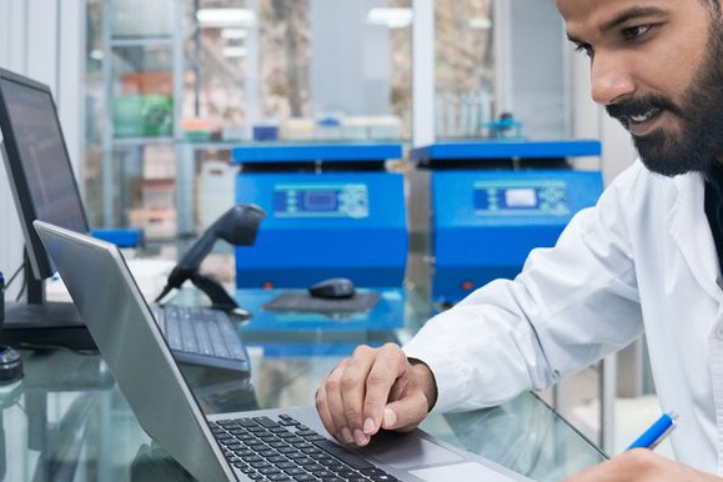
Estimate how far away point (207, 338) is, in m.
1.468
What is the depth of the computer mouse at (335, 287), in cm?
210.4
